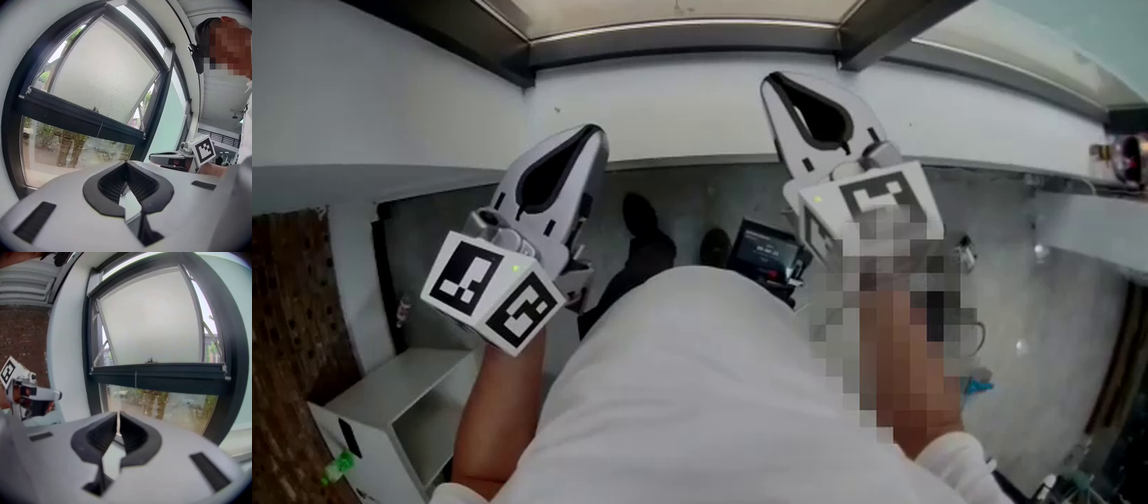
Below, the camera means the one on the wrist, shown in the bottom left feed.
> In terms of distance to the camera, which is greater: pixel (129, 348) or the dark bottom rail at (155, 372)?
pixel (129, 348)
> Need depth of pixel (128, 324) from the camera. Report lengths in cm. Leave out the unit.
56.6
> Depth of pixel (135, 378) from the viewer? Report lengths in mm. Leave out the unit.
383
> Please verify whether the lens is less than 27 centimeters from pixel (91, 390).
No.
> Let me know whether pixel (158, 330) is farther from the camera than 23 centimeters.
Yes.
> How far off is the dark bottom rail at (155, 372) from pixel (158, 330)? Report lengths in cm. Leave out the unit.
39.0
